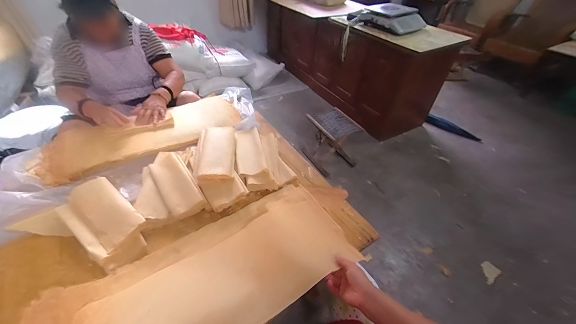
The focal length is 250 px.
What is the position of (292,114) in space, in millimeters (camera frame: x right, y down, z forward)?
(40, -427, 2239)

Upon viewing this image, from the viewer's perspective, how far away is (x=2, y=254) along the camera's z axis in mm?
680

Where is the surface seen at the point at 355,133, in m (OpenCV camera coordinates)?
(0.427, -0.180, 1.559)

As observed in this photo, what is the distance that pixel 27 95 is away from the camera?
1.666 meters

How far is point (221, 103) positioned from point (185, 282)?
82.3 centimetres

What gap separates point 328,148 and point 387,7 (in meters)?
1.144

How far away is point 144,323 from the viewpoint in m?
0.502

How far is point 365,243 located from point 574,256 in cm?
136.7

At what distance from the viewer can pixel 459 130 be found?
1999 millimetres

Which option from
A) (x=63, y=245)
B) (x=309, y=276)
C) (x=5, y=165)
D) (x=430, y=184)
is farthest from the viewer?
(x=430, y=184)

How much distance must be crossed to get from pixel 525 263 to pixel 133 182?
181.9 cm

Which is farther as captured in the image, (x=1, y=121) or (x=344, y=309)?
(x=1, y=121)

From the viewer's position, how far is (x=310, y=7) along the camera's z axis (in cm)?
218.0

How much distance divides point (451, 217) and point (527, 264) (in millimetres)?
366

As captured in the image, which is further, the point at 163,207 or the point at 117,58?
the point at 117,58

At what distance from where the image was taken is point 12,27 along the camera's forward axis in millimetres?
1860

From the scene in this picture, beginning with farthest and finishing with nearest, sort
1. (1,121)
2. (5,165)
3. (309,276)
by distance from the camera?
(1,121) > (5,165) > (309,276)

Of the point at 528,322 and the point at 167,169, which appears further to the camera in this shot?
the point at 528,322

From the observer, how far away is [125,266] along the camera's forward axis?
66.0 cm

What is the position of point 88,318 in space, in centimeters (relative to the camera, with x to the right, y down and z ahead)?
(-43.0, 33.9, 53.6)

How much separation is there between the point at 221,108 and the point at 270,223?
650 mm

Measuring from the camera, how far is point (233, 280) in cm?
62.5

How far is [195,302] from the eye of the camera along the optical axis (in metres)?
0.570
